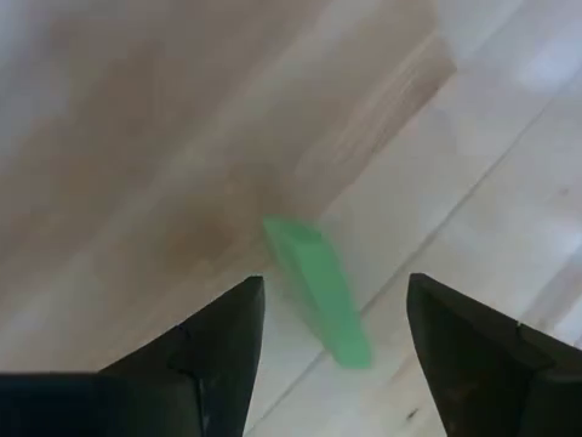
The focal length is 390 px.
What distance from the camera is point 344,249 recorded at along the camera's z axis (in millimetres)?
136

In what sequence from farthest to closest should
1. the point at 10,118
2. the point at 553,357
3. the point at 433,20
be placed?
1. the point at 433,20
2. the point at 10,118
3. the point at 553,357

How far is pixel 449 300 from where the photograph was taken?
8.6 centimetres

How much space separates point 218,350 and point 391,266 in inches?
3.80

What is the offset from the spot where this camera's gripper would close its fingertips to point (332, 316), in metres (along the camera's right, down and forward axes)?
(0.002, 0.016, 0.035)

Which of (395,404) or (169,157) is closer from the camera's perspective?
(169,157)

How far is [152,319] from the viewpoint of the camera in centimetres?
11.4

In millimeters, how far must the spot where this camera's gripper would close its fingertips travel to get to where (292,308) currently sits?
31

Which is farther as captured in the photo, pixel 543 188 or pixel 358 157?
pixel 543 188

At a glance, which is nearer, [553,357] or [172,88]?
[553,357]

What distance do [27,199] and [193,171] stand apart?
38 millimetres

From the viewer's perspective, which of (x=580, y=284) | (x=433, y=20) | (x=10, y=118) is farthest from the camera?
(x=580, y=284)

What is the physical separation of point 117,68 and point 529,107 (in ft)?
0.483

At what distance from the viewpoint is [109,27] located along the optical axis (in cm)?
8.6

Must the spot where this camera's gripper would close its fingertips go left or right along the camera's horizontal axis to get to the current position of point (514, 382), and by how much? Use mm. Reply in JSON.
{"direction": "right", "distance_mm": 22}

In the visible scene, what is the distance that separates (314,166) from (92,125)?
6.0 centimetres

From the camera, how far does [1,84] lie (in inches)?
3.22

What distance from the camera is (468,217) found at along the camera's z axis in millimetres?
158

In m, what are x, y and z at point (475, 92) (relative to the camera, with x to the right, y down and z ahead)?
(0.066, -0.045, 0.137)

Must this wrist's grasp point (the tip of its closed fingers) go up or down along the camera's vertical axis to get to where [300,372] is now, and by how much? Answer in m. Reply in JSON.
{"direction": "down", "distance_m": 0.038}

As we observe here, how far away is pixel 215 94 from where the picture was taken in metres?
0.100

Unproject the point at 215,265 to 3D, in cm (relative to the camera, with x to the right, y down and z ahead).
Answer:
(-2.2, 1.4, 11.7)

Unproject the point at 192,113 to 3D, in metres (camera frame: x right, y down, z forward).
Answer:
(-0.025, -0.026, 0.099)

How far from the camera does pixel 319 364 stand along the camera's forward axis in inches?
5.90

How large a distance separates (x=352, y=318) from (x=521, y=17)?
124 millimetres

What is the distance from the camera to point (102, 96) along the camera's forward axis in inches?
3.54
